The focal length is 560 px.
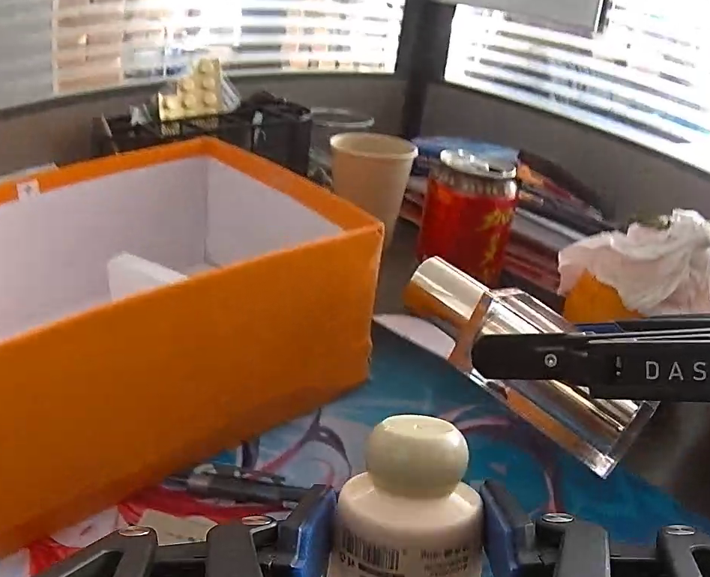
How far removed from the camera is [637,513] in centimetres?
25.8

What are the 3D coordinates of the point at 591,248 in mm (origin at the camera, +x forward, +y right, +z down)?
(317, 142, -27)

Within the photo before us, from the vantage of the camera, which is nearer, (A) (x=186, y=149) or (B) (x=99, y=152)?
(A) (x=186, y=149)

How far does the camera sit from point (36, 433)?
19.4cm

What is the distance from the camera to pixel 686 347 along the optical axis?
156 mm

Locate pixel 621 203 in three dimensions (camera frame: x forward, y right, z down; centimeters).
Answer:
(54.2, 27.8, -9.7)

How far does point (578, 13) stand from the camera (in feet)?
1.701

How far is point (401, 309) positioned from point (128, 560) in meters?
0.354

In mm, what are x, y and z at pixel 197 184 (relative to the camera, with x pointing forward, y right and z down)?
(425, -124, -83)

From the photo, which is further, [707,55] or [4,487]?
[707,55]

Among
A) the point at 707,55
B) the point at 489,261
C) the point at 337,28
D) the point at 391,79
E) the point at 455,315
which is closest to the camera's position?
the point at 455,315

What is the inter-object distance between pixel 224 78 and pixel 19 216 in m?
0.286

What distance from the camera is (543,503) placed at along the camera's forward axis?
26.3 centimetres

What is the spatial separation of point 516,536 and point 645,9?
22.37 inches

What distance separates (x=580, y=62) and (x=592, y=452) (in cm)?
48.4

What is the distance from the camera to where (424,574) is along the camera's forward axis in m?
0.108

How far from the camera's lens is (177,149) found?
39.9 centimetres

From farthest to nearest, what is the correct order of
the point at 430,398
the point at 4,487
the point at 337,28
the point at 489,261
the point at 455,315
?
the point at 337,28 → the point at 489,261 → the point at 430,398 → the point at 455,315 → the point at 4,487

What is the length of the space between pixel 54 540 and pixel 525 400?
0.226 meters

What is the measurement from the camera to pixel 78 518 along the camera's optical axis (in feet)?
0.738

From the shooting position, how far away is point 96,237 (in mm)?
382

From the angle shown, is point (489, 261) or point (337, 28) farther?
point (337, 28)

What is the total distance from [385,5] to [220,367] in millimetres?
562
